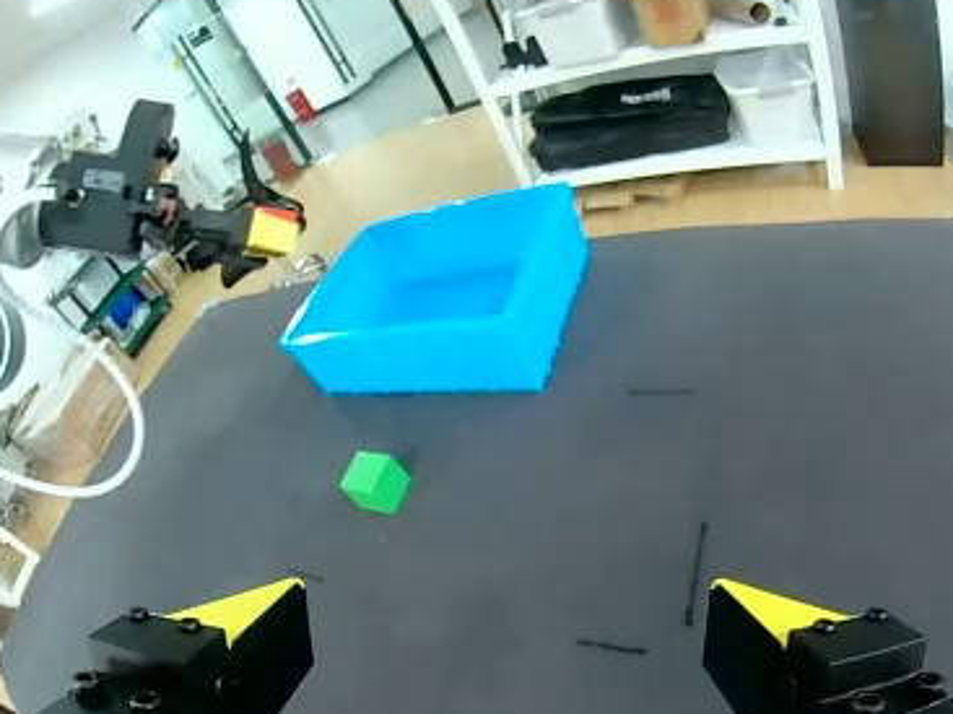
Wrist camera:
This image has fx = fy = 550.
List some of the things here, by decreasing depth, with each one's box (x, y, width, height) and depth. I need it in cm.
- black bag: [530, 75, 200, 96]; 167.3 cm
- white metal shelf: [538, 140, 290, 47]; 158.6 cm
- clear plastic storage box: [714, 49, 107, 96]; 137.3 cm
- white metal shelf: [488, 21, 320, 78]; 124.8 cm
- blue plastic bin: [280, 184, 309, 211]; 49.0 cm
- green cube: [340, 449, 70, 65]; 35.0 cm

